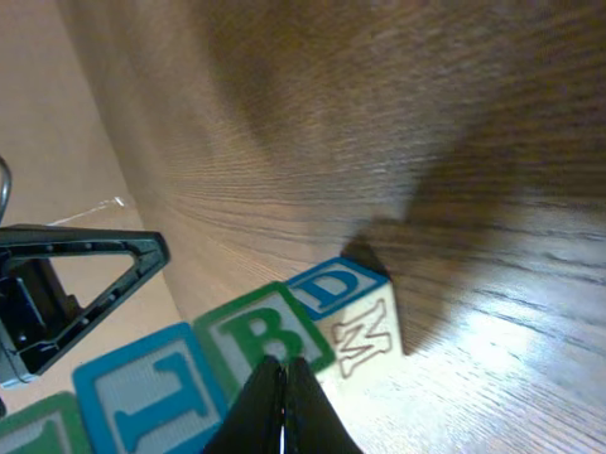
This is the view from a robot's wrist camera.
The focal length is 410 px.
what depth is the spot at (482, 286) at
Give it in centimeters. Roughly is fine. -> 10
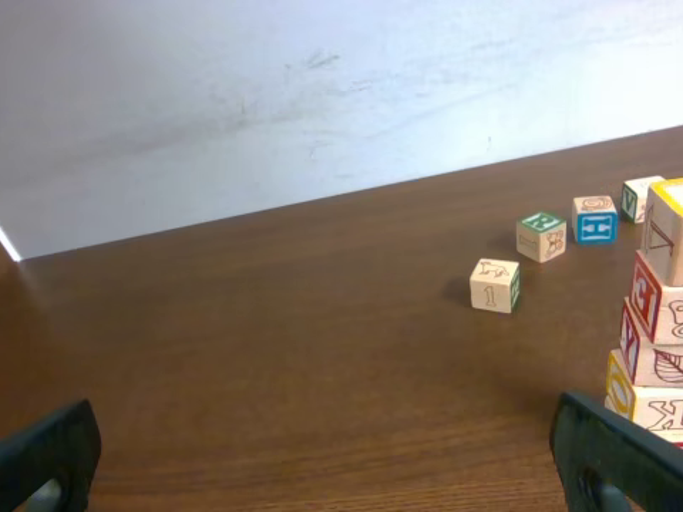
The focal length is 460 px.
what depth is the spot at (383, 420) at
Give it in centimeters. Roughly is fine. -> 30
